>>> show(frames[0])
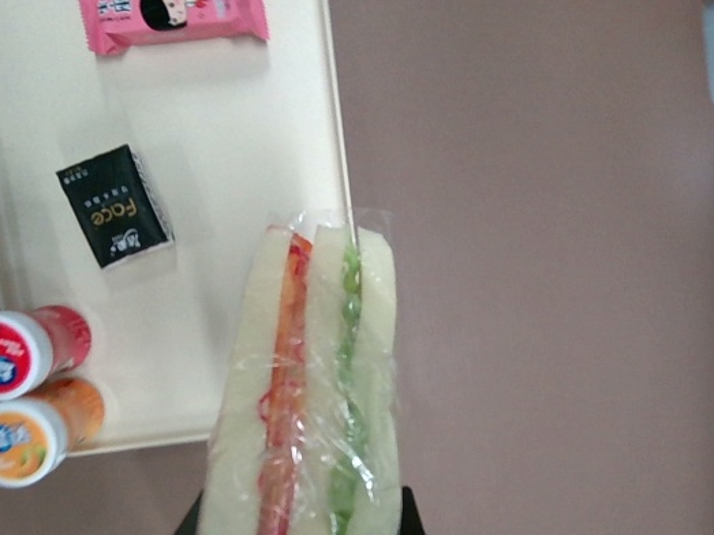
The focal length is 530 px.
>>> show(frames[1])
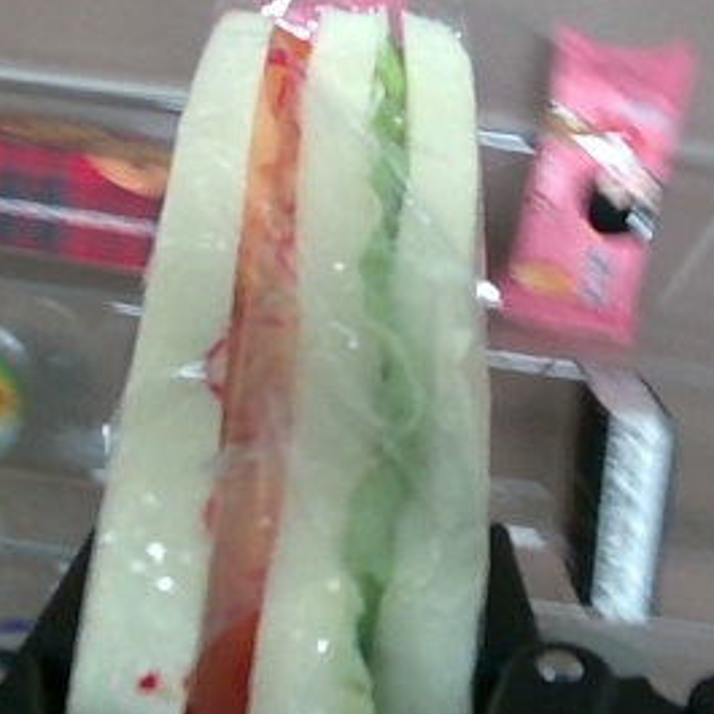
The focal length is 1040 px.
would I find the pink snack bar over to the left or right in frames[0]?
Left
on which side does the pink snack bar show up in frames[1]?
Right
